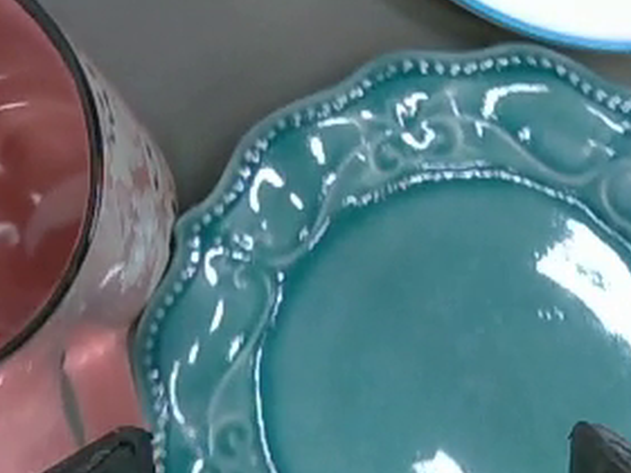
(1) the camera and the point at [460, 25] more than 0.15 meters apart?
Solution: Yes
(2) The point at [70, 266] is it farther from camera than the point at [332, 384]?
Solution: No
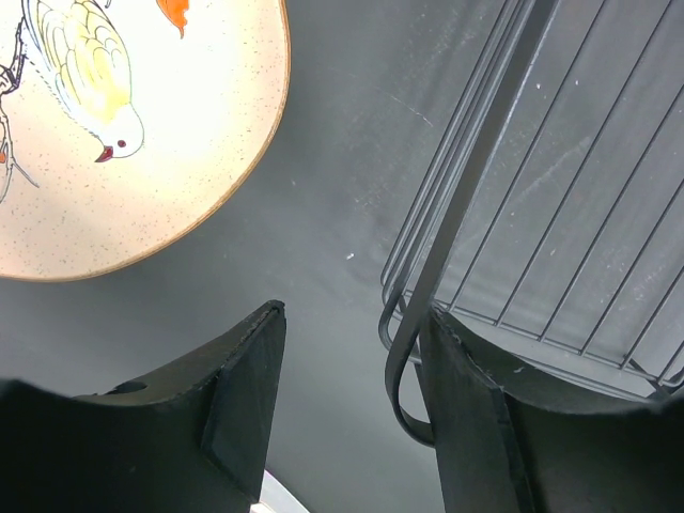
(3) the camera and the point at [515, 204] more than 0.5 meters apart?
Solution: No
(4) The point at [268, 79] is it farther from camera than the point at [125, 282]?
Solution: No
